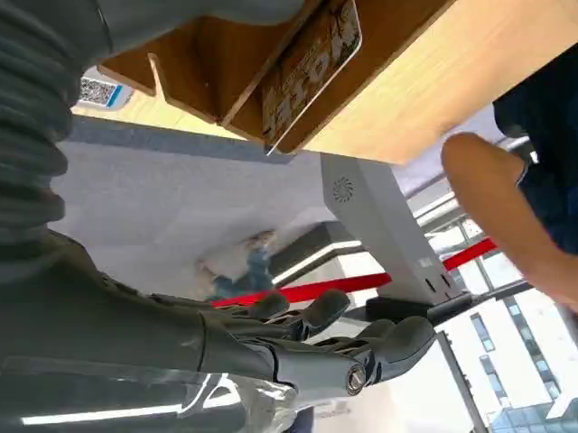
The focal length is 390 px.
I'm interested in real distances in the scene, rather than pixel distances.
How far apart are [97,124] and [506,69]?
54.77 inches

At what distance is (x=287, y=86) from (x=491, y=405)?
446.2 cm

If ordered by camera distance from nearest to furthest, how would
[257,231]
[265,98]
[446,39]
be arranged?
[265,98] → [446,39] → [257,231]

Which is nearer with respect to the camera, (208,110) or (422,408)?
(208,110)

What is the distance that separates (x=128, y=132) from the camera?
61.11 inches

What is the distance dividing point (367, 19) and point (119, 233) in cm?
241.7

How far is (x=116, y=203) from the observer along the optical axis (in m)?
2.023

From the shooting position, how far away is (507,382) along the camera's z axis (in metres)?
3.564

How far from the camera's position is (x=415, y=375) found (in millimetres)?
3375

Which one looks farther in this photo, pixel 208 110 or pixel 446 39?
pixel 446 39

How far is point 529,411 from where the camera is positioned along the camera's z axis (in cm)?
343.8

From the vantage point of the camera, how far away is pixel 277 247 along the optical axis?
3655 millimetres

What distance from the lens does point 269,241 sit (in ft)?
11.215

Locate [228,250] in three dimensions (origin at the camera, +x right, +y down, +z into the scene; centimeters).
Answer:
(-48.1, 27.6, 325.1)

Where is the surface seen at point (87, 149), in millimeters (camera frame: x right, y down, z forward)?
(-770, -259, 1574)

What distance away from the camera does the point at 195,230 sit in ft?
8.742

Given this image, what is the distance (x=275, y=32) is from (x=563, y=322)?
414.0cm

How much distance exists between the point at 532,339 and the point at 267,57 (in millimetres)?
4196

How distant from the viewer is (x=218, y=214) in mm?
2536

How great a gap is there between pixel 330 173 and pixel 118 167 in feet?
3.087

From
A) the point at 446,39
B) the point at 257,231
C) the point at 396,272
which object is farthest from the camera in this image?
the point at 257,231

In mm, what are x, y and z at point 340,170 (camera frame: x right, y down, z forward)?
(183, -166, 1382)

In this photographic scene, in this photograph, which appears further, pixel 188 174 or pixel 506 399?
pixel 506 399
